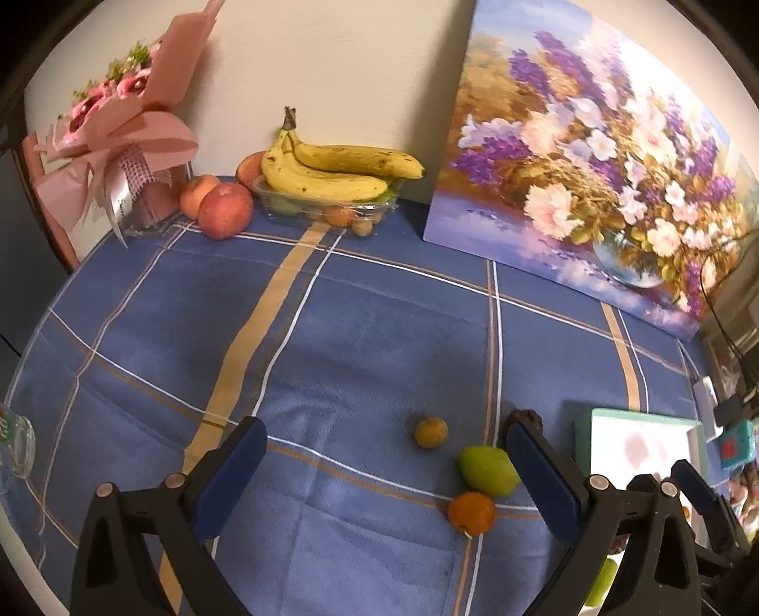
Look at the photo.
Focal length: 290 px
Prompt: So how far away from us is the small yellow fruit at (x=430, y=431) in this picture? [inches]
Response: Looks like 8 inches.

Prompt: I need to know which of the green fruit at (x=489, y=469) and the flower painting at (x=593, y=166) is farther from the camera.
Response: Farther: the flower painting

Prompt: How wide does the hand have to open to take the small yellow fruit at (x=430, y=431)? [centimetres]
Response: 3 centimetres, roughly.

